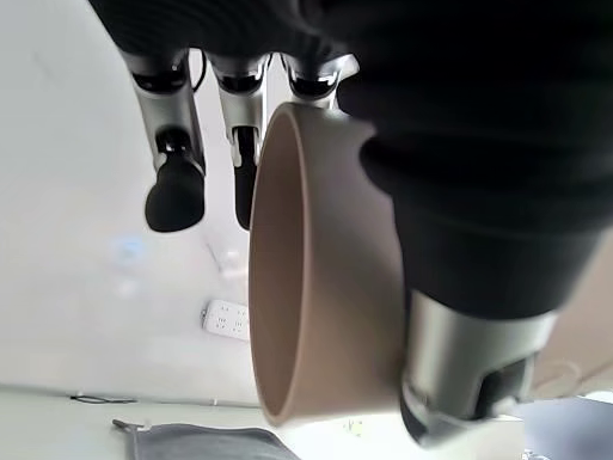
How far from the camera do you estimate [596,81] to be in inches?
1.83

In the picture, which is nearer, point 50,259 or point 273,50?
point 273,50

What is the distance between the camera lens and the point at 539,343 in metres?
0.076

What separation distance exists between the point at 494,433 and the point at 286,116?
2.771ft

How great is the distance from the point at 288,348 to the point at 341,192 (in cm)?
7.9

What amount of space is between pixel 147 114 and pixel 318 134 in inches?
2.46

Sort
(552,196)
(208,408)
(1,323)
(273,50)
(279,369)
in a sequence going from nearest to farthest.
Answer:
(552,196) → (273,50) → (279,369) → (1,323) → (208,408)

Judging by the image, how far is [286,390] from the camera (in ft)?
0.402

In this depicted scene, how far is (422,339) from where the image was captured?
0.078m

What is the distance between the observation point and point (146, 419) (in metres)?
0.575

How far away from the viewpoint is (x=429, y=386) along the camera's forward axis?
81 mm

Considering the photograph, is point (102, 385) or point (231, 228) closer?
point (102, 385)

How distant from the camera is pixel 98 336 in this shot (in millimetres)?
650

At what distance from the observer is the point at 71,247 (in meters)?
0.646

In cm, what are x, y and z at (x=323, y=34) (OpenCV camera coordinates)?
(0.3, -3.4, 6.5)

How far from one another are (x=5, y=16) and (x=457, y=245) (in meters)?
0.859

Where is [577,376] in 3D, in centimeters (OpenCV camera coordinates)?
(7.7, 4.2, 10.5)

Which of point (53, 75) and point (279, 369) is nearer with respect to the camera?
point (279, 369)

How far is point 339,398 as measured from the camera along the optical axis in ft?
0.292

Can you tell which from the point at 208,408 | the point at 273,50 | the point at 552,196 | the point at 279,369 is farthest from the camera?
the point at 208,408

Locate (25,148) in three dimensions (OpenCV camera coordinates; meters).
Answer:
(-0.480, -0.138, 0.627)

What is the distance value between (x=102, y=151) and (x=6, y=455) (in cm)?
50.5

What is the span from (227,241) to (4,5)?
0.556 metres
